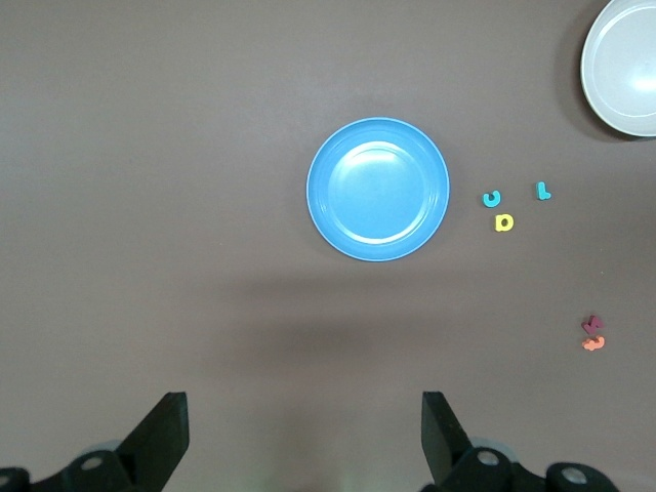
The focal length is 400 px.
Guess how far the point at column 36, row 399 is from the lens. Round it. Tell me briefly. I'd say 25 inches.
depth from camera for the point at column 503, row 226
Round it. Tell me briefly. Close to 23 inches.
How far away does the point at column 250, row 200 sit from the point where this was shot? Round it. Tell me briefly. It's about 23 inches away.
